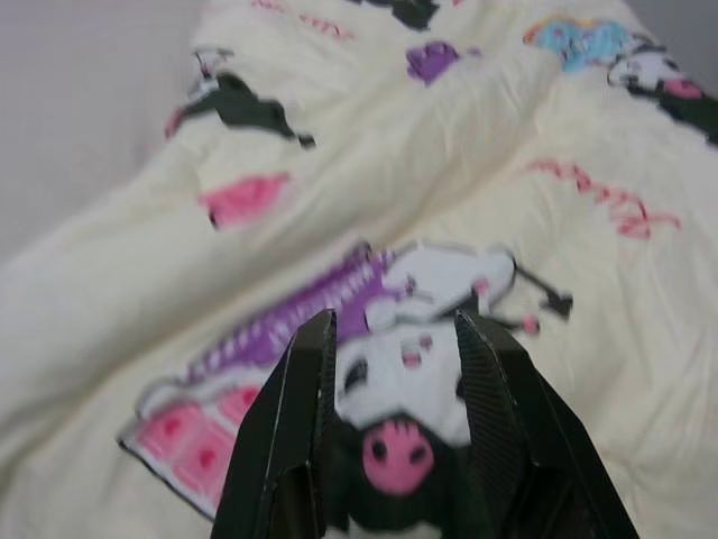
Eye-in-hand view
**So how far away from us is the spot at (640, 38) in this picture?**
552 millimeters

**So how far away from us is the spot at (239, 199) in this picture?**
325 millimeters

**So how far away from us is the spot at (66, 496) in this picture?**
252 millimeters

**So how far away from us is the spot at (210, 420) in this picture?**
262 millimeters

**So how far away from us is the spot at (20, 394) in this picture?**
260 millimeters

